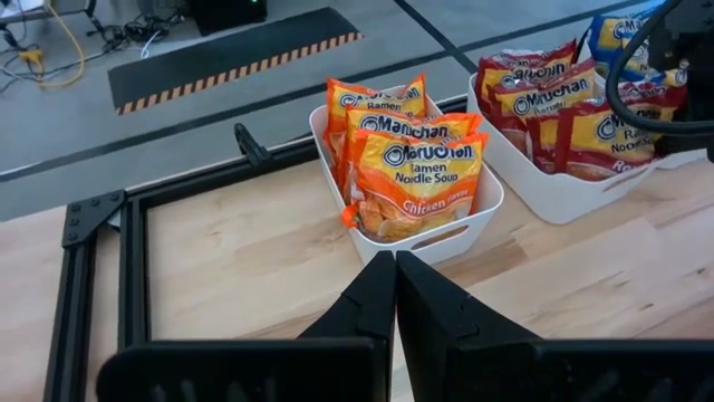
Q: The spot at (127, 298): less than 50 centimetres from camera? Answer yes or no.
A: yes
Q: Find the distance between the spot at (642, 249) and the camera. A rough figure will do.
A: Depth: 38 centimetres.
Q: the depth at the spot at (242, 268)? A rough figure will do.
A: It's 37 centimetres away.
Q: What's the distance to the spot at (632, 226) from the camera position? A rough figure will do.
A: The spot at (632, 226) sits about 40 centimetres away.
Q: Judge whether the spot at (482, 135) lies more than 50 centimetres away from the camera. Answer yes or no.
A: no
